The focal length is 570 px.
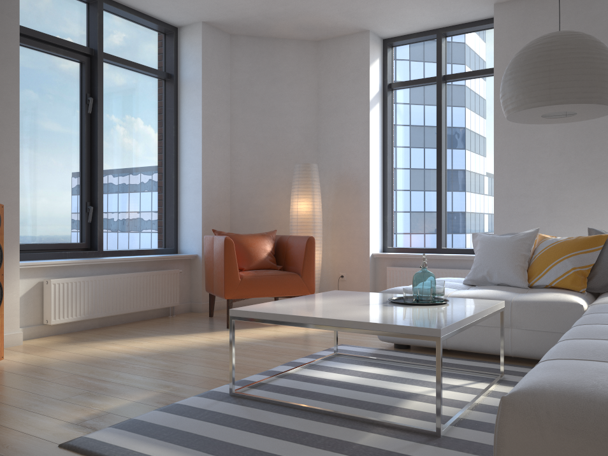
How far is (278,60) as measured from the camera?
20.7ft

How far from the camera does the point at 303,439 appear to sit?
2.23 meters

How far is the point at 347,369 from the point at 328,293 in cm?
48

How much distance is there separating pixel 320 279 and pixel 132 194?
7.34 feet

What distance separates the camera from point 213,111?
598 centimetres

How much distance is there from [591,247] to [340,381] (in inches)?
82.4

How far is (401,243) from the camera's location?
20.9 feet

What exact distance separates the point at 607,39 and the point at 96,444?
499 cm

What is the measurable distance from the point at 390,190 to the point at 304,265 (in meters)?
1.78

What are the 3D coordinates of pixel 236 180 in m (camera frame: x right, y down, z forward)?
(-0.75, -0.52, 6.21)

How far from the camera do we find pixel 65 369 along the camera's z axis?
3.41 meters

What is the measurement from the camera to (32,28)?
476cm

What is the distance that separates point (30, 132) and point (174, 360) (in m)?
2.44

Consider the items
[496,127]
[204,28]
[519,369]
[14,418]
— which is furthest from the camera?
[204,28]

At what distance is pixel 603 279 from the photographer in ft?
12.5

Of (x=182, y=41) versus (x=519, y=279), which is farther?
(x=182, y=41)

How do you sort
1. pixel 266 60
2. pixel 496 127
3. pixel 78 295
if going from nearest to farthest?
pixel 78 295, pixel 496 127, pixel 266 60

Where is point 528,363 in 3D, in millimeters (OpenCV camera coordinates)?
(1416, 858, 3553)

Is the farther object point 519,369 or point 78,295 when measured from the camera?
point 78,295

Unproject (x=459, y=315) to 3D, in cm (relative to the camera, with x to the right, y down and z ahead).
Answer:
(72, 41, 261)

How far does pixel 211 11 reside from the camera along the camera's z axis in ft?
18.3

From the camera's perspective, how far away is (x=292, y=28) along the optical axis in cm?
603
